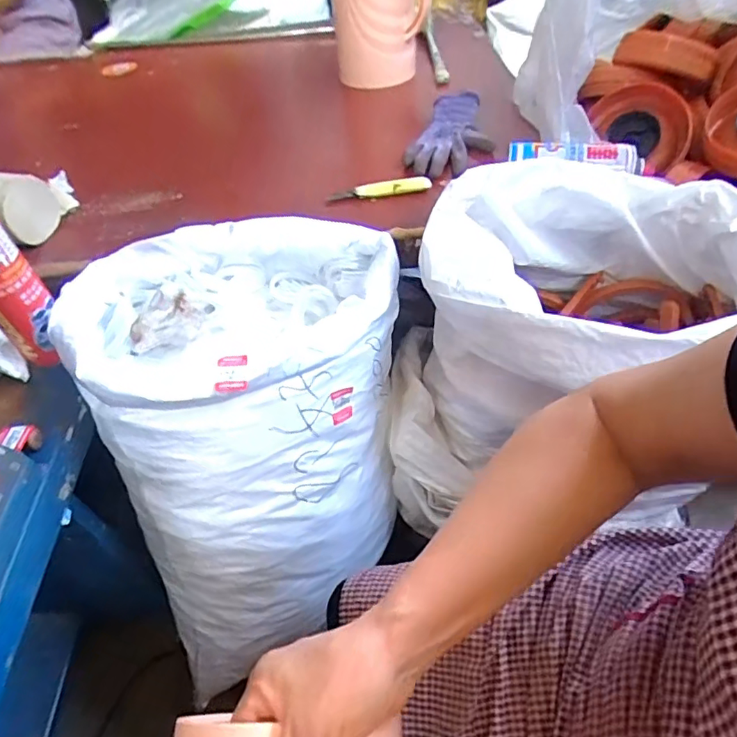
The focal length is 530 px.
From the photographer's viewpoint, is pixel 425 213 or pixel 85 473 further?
pixel 425 213

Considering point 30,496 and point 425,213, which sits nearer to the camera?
point 30,496

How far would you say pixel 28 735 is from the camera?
71.0 centimetres

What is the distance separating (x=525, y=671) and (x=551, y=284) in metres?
0.456

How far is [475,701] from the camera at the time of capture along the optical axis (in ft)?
1.489

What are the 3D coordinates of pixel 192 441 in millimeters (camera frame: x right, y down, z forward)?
(-176, 73, 532)

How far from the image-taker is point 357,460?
66.3 centimetres

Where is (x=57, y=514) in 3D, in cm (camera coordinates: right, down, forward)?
(-30.8, 14.4, 52.7)

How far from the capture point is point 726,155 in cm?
57.0

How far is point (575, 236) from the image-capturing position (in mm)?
615

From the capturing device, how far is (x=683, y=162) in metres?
0.583

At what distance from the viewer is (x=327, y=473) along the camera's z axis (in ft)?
2.048

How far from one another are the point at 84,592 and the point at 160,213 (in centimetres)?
51.4

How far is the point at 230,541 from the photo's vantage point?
61.6 cm

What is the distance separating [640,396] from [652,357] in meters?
0.184

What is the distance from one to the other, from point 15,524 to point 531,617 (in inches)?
17.83

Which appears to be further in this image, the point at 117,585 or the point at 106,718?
the point at 106,718

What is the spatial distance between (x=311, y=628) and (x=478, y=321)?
484 millimetres

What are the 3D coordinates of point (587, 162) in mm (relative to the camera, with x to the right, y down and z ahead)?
(225, -212, 549)

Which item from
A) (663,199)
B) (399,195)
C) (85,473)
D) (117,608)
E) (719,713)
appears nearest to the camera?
(719,713)

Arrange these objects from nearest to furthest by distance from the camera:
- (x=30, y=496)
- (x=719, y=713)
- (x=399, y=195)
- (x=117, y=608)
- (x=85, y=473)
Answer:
(x=719, y=713), (x=30, y=496), (x=85, y=473), (x=399, y=195), (x=117, y=608)

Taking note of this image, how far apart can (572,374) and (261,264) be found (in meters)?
0.377

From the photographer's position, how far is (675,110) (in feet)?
2.103
